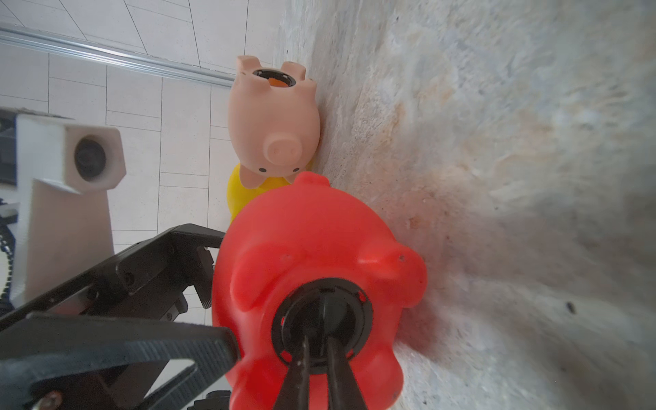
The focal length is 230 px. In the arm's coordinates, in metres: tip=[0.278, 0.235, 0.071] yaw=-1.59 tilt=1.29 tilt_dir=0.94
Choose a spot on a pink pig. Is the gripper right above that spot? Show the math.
Pink pig: at (274, 128)
Spot straight below the gripper: (357, 343)
Error right in the picture: about -0.117 m
Error up in the picture: about 0.145 m
Picture right, in the arm's axes = (cos(yaw), sin(yaw)) = (cos(-1.59), sin(-1.59)) = (-0.019, -1.000)
Picture up, in the arm's axes = (-sin(yaw), cos(yaw)) = (1.000, -0.019)
Move = error right * picture right + error up * picture up = -0.117 * (-0.019, -1.000) + 0.145 * (1.000, -0.019) = (0.147, 0.114) m
Target = tip + move = (0.278, 0.235) + (0.147, 0.114) = (0.425, 0.349) m
Distance to move = sqrt(0.147^2 + 0.114^2) = 0.186 m
Lined up (within 0.02 m)? 0.186 >= 0.02, so no
